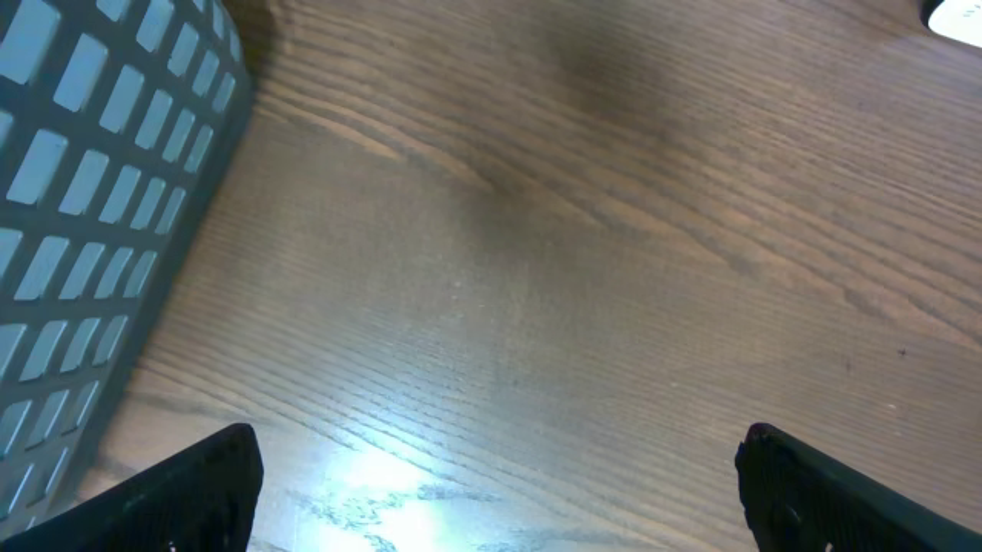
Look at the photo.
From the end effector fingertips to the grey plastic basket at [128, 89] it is 209 mm.
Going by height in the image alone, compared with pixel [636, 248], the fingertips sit lower.
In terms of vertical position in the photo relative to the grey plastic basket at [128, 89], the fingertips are further down.
